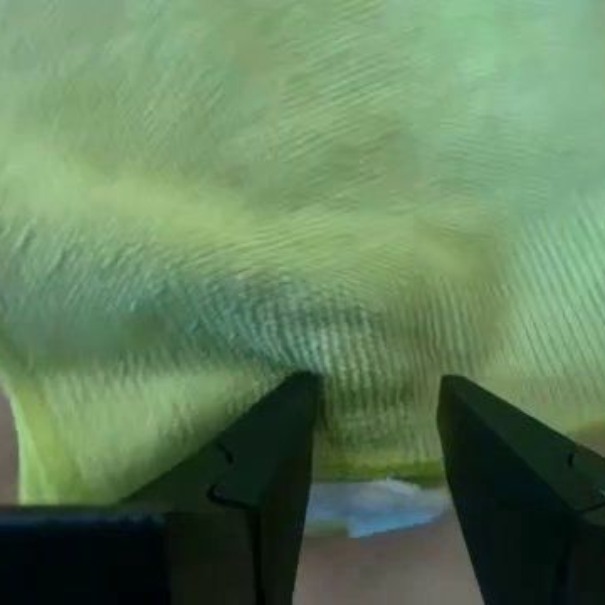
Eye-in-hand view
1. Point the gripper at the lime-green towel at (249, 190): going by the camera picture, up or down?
up
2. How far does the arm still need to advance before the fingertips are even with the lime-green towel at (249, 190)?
0.017 m
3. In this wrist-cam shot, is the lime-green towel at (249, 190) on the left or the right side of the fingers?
left
